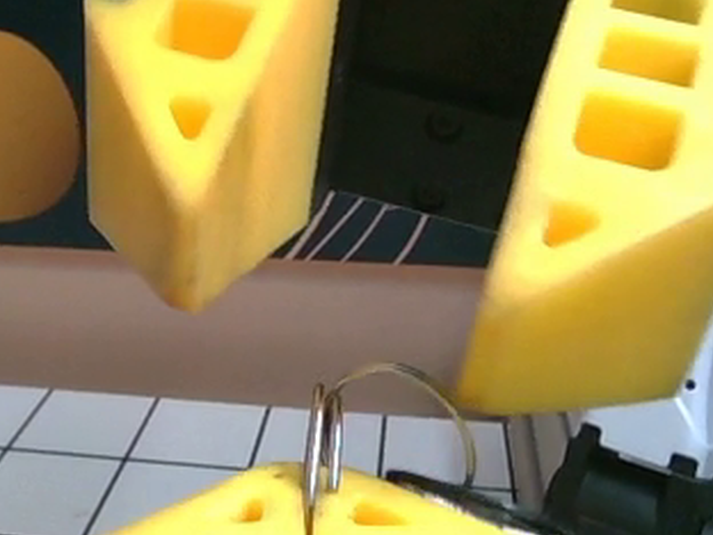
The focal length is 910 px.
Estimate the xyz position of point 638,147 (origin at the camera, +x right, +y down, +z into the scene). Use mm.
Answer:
(31, -14, 102)

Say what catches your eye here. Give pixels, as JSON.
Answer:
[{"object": "keyring", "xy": [327, 430]}]

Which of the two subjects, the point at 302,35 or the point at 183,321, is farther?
the point at 183,321

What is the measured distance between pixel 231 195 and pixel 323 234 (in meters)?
0.706

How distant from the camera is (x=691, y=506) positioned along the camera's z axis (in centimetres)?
45.4

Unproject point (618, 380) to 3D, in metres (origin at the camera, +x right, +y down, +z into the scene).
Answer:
(0.028, 0.012, 0.101)

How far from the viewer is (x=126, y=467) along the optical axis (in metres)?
0.710

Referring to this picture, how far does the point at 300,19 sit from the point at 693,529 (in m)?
0.413

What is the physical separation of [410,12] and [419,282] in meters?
0.668

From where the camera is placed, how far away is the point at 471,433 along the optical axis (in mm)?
767

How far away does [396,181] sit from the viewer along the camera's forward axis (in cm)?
16.8

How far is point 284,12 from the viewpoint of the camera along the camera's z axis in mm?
106

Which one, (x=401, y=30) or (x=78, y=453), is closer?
(x=401, y=30)

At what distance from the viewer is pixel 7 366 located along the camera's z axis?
88.0cm

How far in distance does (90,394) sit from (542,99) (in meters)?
0.766

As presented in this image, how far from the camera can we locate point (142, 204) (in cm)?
9.8

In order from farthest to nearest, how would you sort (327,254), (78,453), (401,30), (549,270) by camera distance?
(327,254) → (78,453) → (401,30) → (549,270)

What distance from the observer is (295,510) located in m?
0.082
